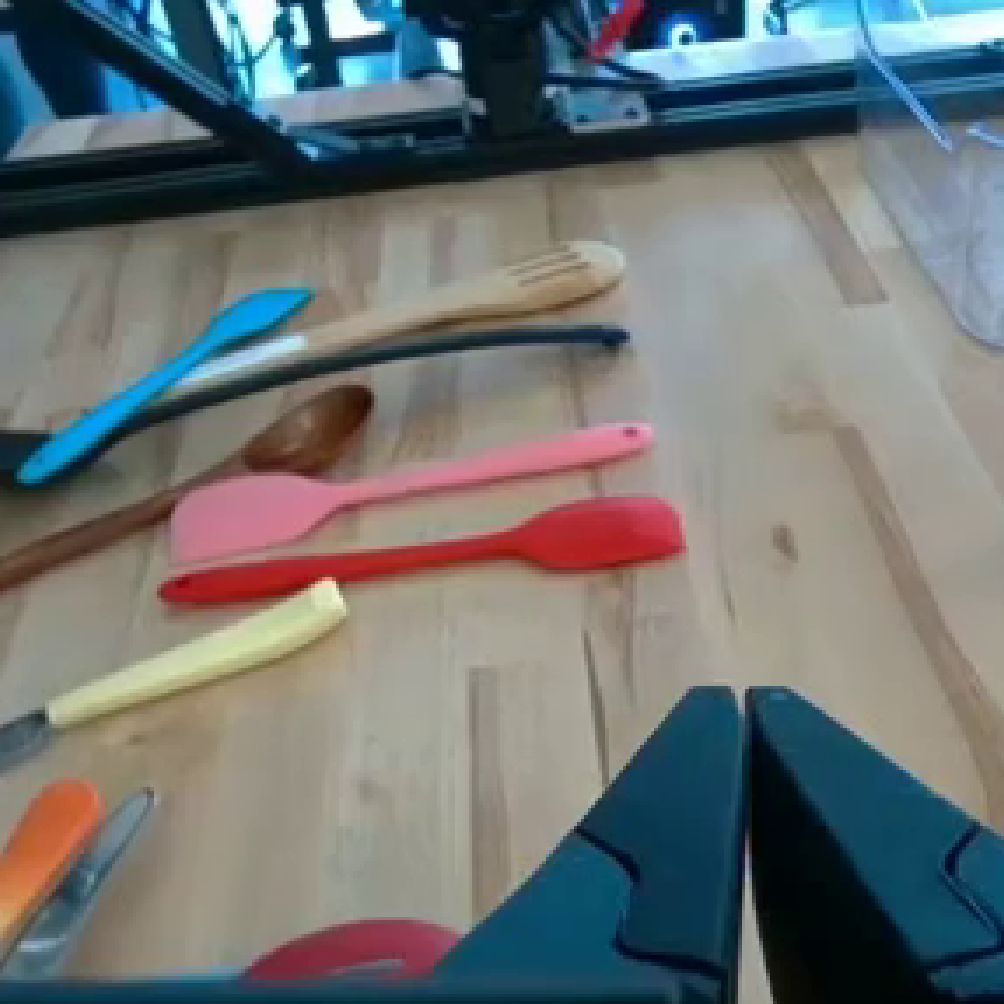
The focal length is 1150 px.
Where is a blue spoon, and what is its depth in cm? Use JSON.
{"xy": [257, 313], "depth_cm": 59.8}
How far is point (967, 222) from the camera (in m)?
0.594
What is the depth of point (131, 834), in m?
0.368
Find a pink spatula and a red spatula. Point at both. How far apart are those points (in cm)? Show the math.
Pink spatula: at (250, 512), depth ≈ 48.0 cm
Red spatula: at (599, 529), depth ≈ 46.0 cm
Gap across the image ≈ 14.9 cm
Depth gap = 48.0 − 46.0 = 2.0 cm
Total distance = √(gap across the image² + depth gap²) = √(14.9² + 2.0²) = 15.0 cm
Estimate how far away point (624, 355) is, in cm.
56.2
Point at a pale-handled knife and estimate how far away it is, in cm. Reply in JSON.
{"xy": [295, 624], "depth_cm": 42.4}
